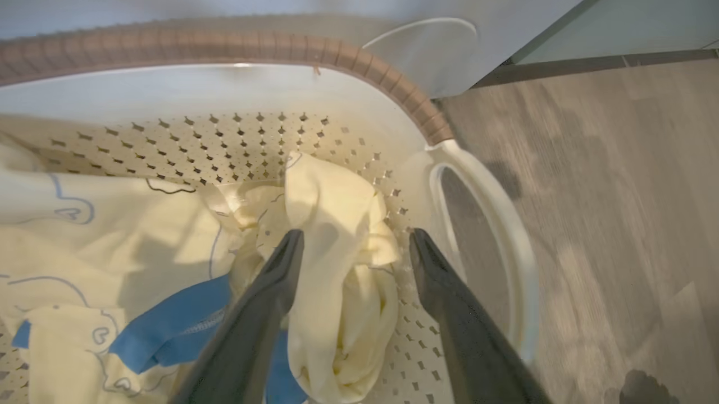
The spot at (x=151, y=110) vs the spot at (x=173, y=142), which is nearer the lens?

spot at (x=151, y=110)

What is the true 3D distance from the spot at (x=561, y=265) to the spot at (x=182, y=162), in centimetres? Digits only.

45.5

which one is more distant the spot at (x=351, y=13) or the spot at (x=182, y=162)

spot at (x=182, y=162)

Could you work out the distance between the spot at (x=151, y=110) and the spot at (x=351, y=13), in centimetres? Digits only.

9.6

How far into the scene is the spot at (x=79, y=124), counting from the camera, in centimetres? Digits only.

11.3

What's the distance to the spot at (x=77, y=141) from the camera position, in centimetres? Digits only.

12.1

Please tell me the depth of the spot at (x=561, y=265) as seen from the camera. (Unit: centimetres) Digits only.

37.4

